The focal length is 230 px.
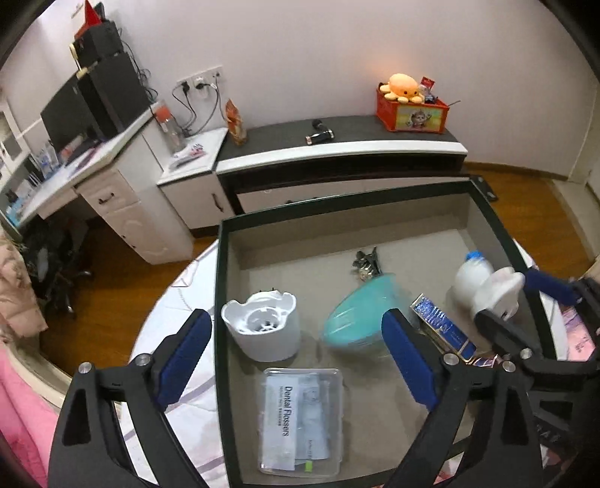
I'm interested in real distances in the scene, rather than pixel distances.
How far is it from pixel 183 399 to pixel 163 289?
1.110m

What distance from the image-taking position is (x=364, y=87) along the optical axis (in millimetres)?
927

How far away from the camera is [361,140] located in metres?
0.901

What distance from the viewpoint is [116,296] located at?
1.113 metres

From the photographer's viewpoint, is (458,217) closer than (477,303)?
No

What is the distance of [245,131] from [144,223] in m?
0.683

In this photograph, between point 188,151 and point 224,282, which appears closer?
point 224,282

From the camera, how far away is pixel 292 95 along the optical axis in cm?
97.2

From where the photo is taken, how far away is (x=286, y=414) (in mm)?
131

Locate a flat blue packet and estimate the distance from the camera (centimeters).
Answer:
(444, 328), 15.9 centimeters

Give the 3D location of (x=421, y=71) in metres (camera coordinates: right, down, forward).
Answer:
(0.663, -0.915, 0.808)

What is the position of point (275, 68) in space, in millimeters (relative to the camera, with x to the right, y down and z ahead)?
(-87, -838, 848)

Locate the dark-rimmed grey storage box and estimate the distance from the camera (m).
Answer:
[225, 300], 0.180 m

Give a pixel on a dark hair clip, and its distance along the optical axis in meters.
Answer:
[366, 263], 0.213 meters

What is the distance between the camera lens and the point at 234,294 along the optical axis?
202 millimetres

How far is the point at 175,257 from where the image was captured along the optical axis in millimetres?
1148

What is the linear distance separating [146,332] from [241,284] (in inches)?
5.27

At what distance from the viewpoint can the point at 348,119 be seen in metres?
1.028

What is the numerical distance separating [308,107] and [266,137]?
0.282 metres

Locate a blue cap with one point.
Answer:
(474, 255)

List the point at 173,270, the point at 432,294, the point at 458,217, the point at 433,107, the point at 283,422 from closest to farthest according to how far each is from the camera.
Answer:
1. the point at 283,422
2. the point at 432,294
3. the point at 458,217
4. the point at 433,107
5. the point at 173,270
